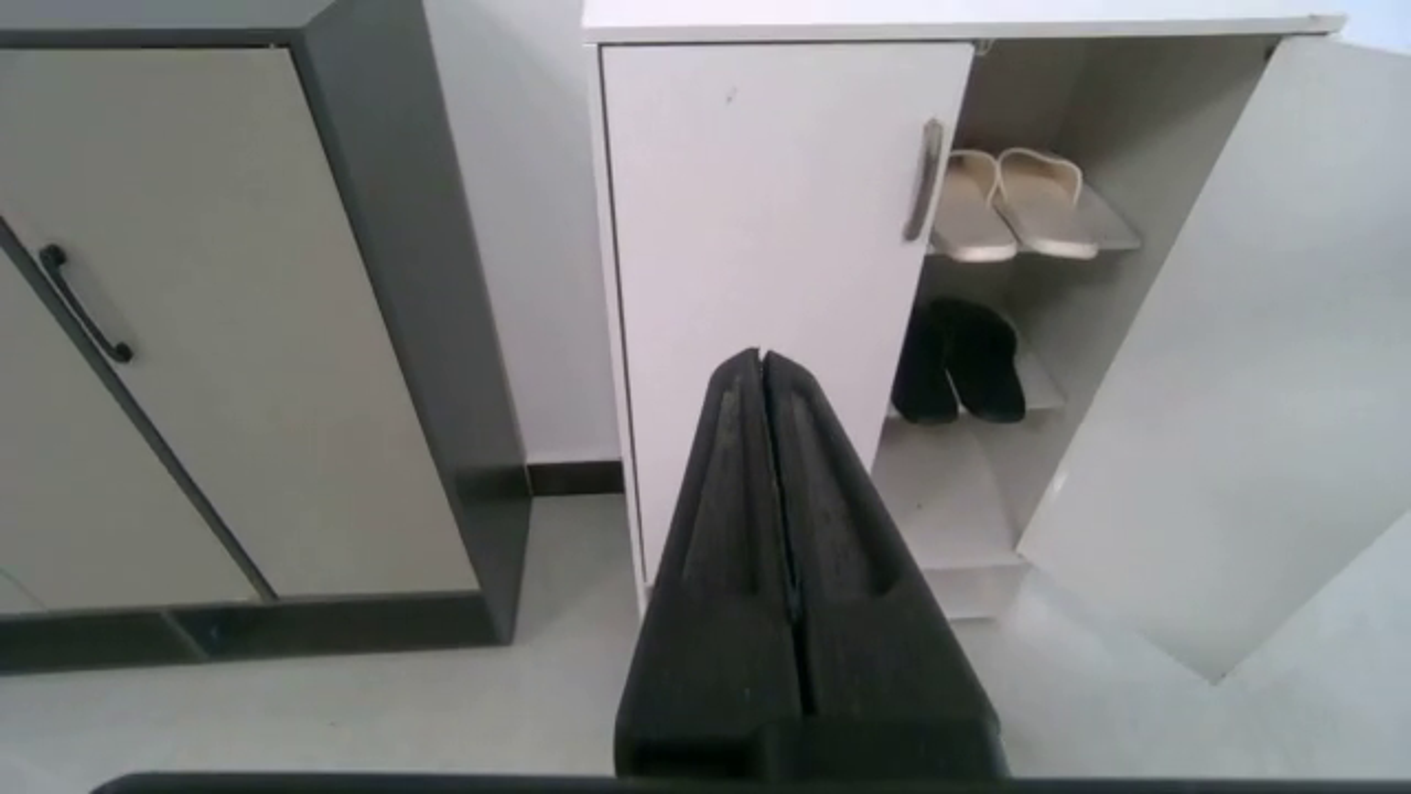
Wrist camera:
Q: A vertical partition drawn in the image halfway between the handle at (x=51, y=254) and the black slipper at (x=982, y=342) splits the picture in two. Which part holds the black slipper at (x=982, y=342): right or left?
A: right
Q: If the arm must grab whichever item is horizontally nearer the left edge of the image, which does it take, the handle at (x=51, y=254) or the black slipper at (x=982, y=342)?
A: the handle
